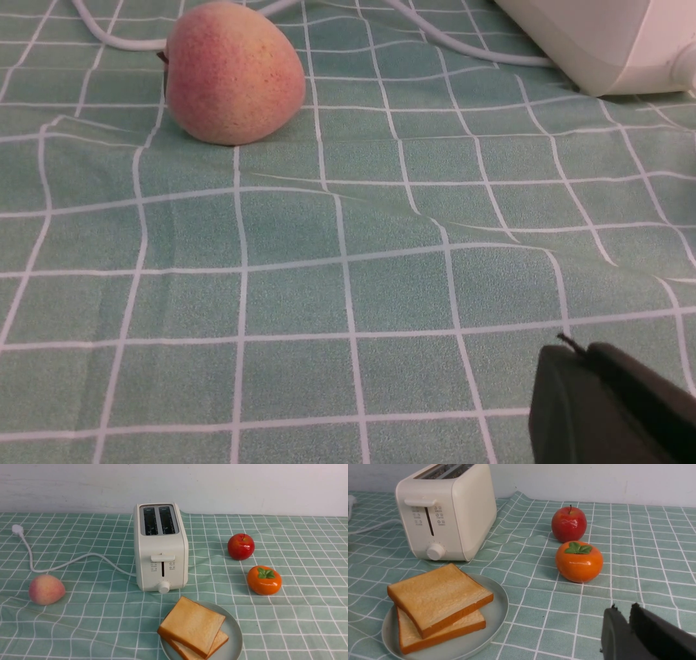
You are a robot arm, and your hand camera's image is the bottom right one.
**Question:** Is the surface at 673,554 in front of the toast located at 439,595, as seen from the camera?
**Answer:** No.

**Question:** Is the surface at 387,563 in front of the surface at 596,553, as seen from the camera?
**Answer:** No.

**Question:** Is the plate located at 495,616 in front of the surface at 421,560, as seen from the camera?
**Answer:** Yes.

